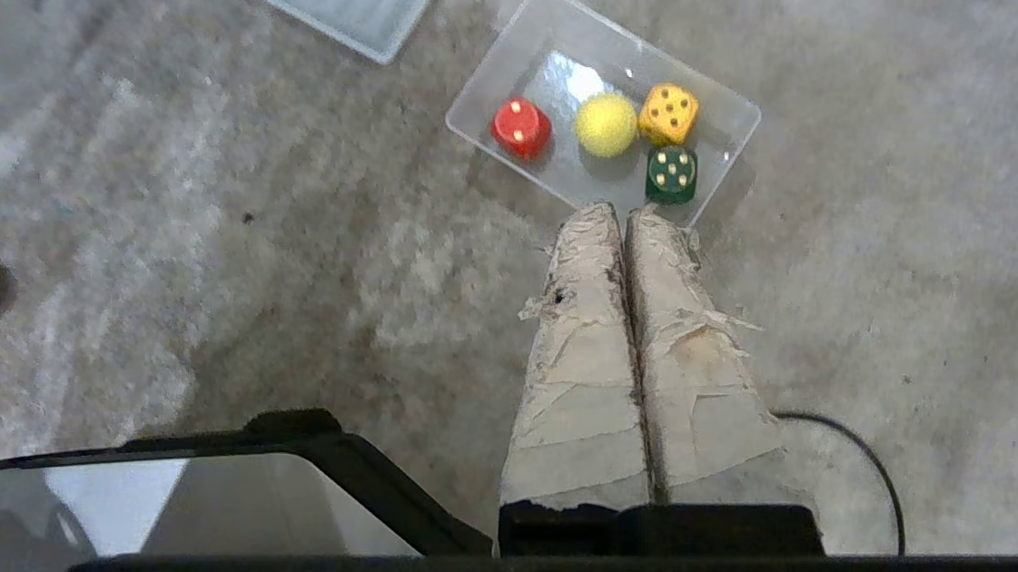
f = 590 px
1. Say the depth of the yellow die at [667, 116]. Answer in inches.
Roughly 23.3 in.
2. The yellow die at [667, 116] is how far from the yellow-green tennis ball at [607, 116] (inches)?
I'd say 2.4 in.
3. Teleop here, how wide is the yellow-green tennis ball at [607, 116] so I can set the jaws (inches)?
Close to 2.4 in.
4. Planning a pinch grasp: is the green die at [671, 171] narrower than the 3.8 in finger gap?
Yes.
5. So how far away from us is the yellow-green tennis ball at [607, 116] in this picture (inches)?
23.3 in, roughly.
